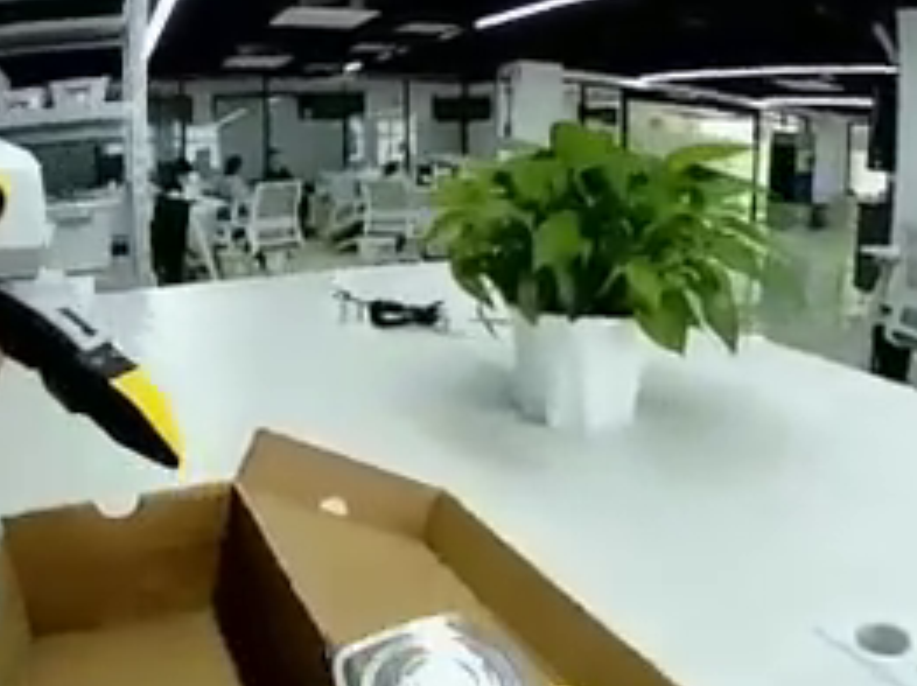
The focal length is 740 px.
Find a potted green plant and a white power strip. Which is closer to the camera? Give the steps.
Potted green plant: pixel (614, 250), depth ≈ 70.8 cm
White power strip: pixel (894, 656), depth ≈ 38.8 cm
Compare the depths: 38.8 < 70.8
Closer: white power strip
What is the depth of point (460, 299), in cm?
149.3
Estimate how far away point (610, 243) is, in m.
0.71
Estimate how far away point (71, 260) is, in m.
2.27
